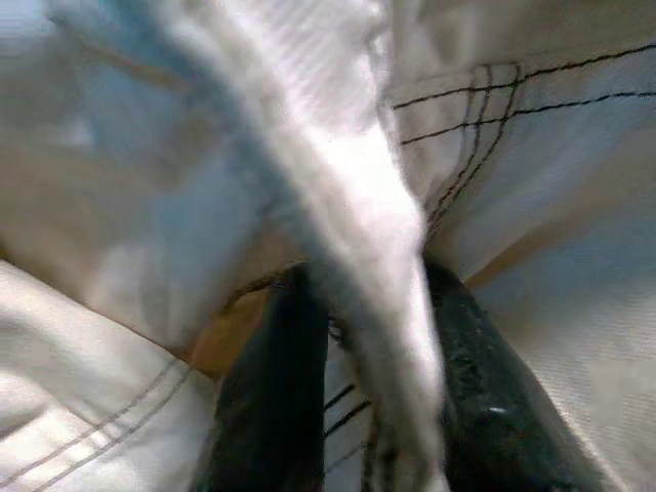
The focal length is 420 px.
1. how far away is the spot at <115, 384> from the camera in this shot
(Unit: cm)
It's roughly 9.1 centimetres from the lens.
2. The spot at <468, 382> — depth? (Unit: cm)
The depth is 6.0 centimetres.
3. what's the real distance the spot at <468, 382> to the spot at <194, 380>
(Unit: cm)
approx 6.7 centimetres
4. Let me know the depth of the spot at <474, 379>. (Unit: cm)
I'd say 6.0 centimetres.
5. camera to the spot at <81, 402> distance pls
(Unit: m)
0.090 metres.
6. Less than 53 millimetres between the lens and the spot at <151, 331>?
no
